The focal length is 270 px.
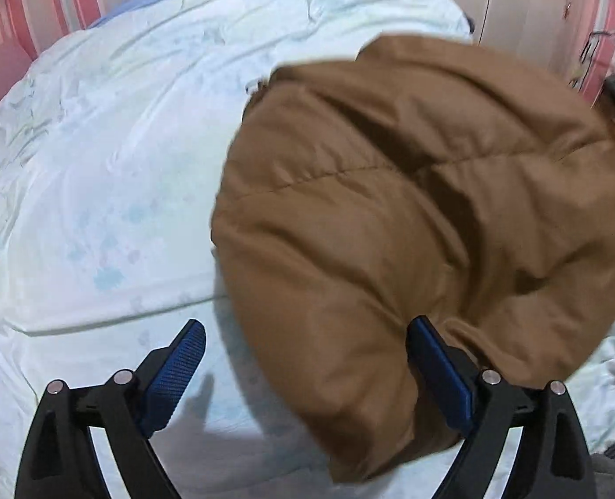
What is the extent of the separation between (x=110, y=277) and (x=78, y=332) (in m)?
0.061

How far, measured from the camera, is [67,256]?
205 millimetres

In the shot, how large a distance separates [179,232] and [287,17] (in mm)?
704

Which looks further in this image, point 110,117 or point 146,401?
point 110,117

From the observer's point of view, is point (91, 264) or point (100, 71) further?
point (100, 71)

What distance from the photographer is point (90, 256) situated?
21.1 cm

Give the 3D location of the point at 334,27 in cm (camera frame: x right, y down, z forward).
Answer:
(7.4, -58.5, 54.5)

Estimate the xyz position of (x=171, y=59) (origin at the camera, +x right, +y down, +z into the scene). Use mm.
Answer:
(-312, -442, 460)

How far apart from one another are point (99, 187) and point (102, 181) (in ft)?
0.034

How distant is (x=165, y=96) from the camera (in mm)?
378

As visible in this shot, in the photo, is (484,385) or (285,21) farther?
(285,21)

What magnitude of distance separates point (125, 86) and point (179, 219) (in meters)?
0.457

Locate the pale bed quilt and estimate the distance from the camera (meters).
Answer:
[98, 197], 0.258 meters

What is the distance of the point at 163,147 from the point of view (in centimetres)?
29.9

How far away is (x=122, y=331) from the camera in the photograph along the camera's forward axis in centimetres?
17.8

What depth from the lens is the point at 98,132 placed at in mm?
337

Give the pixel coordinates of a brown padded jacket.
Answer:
(415,215)

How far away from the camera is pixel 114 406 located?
0.050 metres

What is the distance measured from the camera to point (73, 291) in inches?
7.30
